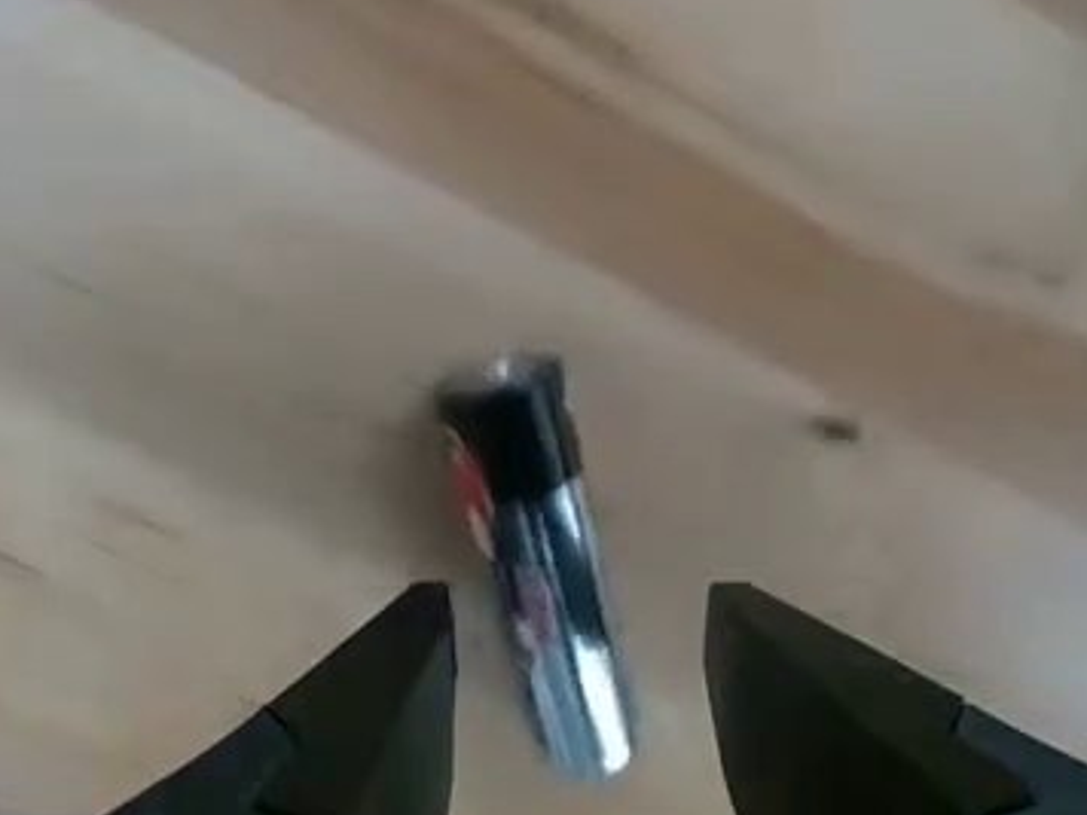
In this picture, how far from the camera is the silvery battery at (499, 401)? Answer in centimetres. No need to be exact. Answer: 11
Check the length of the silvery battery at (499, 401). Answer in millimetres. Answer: 53
